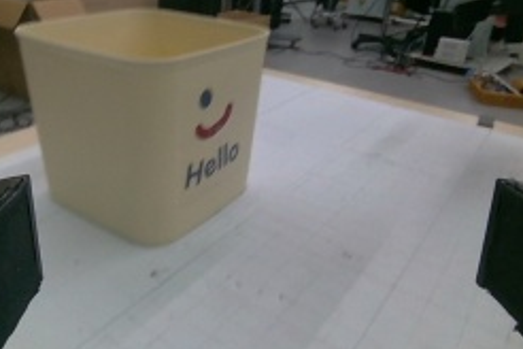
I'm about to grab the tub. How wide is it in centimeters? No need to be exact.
Just about 18 centimeters.
